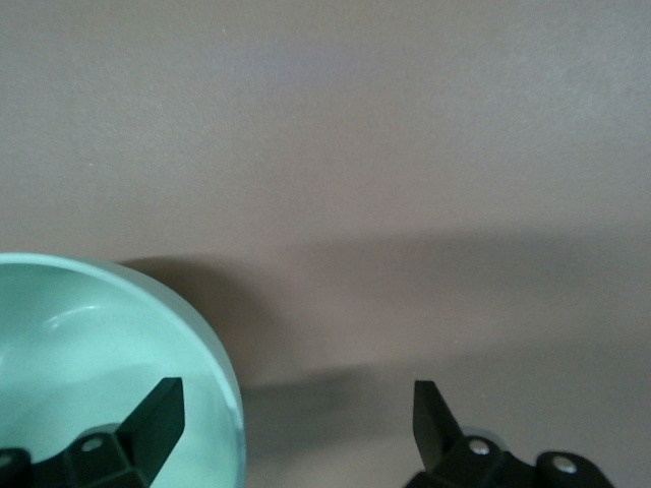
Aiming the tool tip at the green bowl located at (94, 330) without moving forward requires 9.4 cm to the left and 2.0 cm up.
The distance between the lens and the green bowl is 17.4 cm.
